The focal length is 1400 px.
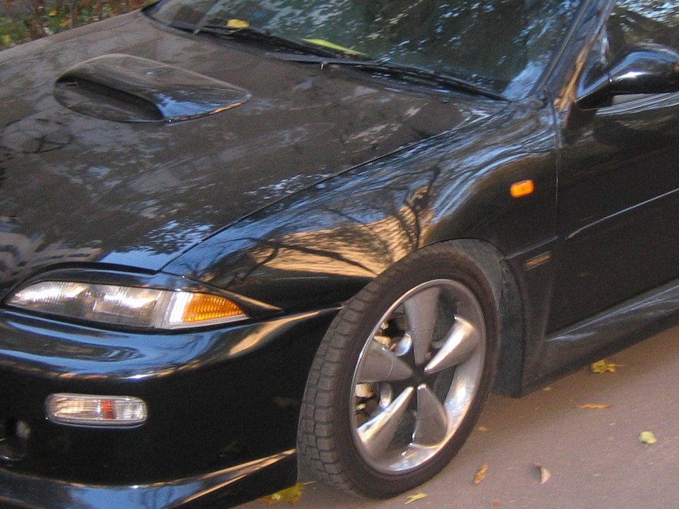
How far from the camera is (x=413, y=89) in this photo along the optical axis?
4218mm

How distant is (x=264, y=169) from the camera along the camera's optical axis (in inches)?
147

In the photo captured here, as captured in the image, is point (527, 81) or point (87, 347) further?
point (527, 81)

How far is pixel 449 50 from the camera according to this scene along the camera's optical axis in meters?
4.36

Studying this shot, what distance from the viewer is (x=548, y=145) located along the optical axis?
408 cm

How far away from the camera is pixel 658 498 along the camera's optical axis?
13.4 ft

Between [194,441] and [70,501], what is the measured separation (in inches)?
12.6

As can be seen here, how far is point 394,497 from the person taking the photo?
403cm

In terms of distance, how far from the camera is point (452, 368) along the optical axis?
4055 millimetres

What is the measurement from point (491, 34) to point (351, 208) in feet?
3.22

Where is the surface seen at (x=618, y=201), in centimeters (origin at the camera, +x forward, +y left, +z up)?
(433, -87, 16)

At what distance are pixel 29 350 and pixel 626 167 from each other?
193 centimetres

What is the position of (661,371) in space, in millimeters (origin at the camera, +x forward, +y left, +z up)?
(4939, -1143, -416)

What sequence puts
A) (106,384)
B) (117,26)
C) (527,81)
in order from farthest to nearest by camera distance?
(117,26) > (527,81) > (106,384)

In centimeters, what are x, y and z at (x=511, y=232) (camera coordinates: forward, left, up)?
(403, -49, 6)

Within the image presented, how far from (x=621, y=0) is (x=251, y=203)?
1.54m

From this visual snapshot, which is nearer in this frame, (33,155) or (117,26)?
(33,155)

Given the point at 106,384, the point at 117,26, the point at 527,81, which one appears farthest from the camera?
the point at 117,26

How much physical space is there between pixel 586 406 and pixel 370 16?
4.85 ft

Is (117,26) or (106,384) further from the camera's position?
(117,26)

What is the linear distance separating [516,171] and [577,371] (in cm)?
102

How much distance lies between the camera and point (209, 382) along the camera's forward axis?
3442 millimetres

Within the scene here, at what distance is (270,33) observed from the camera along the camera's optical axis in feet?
15.1
